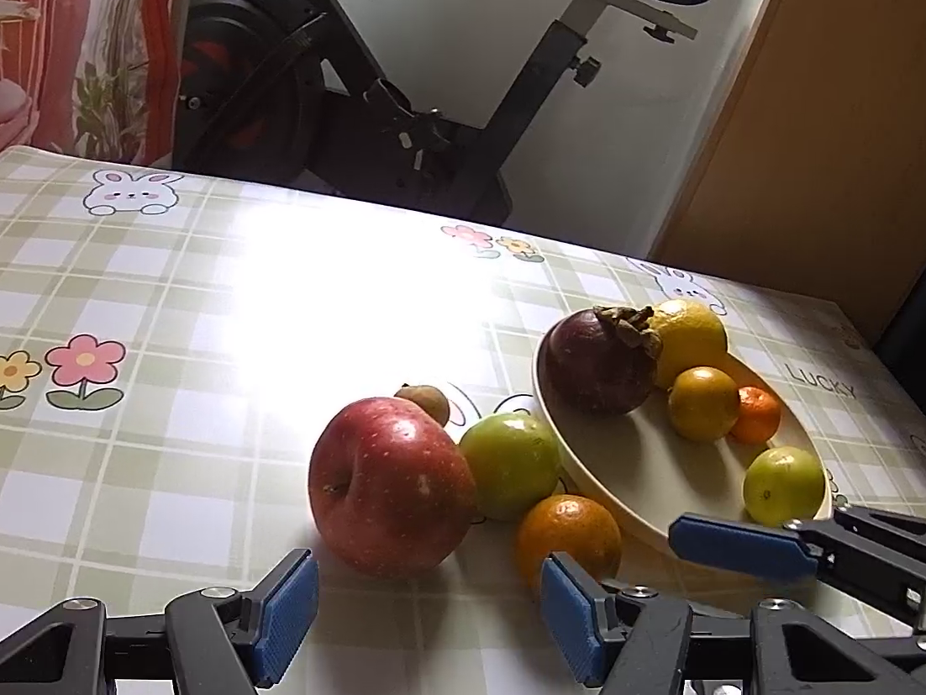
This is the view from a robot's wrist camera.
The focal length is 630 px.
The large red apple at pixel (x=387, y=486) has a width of 6.3 cm.
